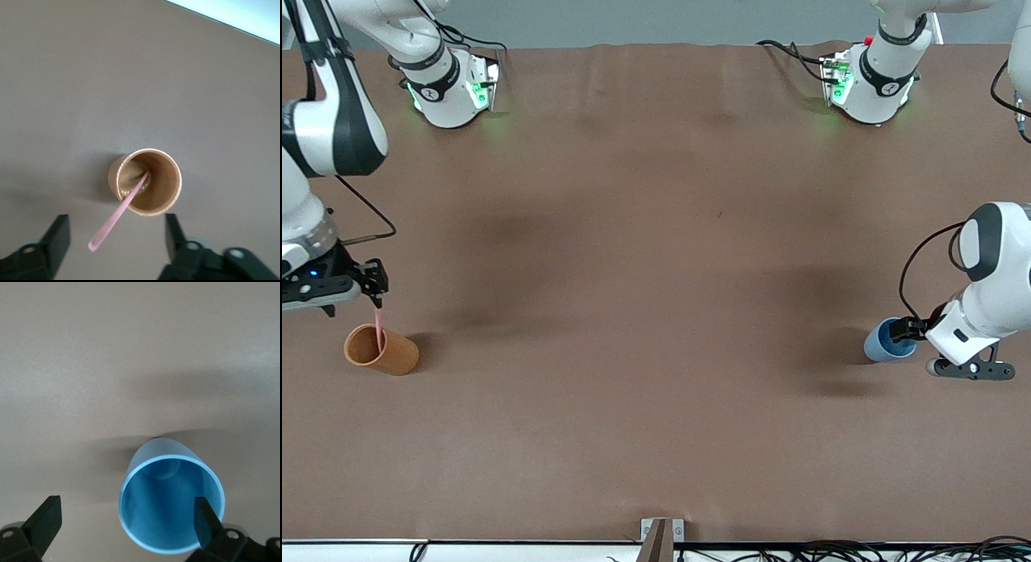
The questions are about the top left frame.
The depth of the chopstick at <119, 213> is 9 inches.
